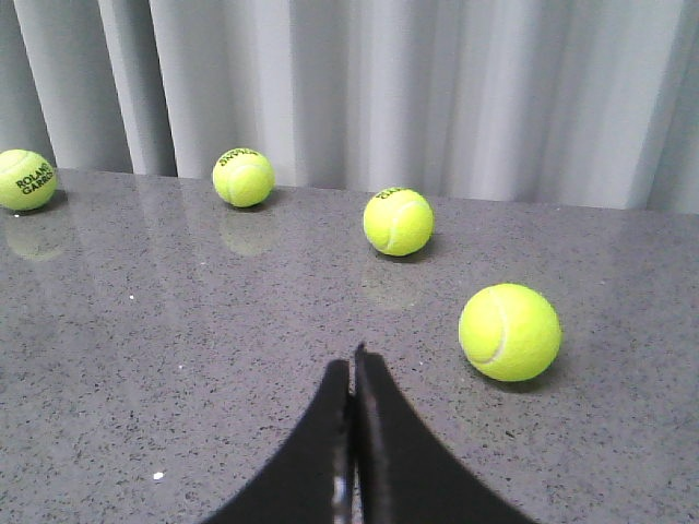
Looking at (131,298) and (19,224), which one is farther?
(19,224)

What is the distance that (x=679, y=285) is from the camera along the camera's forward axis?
0.482 metres

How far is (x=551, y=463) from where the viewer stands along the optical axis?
1.031ft

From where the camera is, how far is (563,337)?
41.6 centimetres

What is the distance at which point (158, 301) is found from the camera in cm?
46.1

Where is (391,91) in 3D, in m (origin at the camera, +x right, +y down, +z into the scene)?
(0.043, -0.180, 0.606)

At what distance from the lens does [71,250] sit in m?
0.542

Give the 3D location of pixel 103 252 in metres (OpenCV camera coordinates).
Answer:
(-0.250, 0.002, 0.537)

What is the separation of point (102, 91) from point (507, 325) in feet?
1.985

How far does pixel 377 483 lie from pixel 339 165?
2.060 feet

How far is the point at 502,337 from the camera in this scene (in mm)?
344

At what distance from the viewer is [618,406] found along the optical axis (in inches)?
13.91

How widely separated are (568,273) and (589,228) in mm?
111

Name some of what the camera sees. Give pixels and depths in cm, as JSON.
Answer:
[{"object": "tennis ball", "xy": [510, 333], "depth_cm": 34.2}]

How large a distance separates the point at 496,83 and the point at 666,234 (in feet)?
0.792

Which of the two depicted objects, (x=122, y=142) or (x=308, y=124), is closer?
(x=308, y=124)

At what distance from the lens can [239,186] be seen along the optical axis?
588mm
